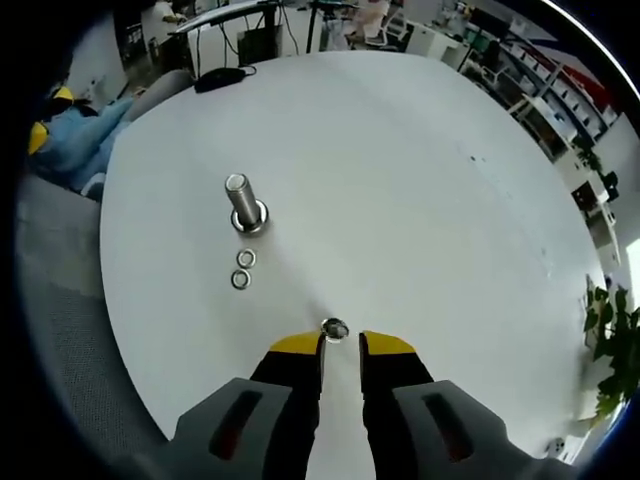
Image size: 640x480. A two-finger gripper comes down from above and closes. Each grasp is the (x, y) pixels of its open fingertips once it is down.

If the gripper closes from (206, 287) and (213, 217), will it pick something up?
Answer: No

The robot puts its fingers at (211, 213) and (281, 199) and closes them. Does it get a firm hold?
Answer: Yes

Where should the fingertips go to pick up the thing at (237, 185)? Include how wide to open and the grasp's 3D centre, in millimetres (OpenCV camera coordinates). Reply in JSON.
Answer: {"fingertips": [[226, 224], [261, 184]], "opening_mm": 46, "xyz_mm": [-75, -30, 163]}

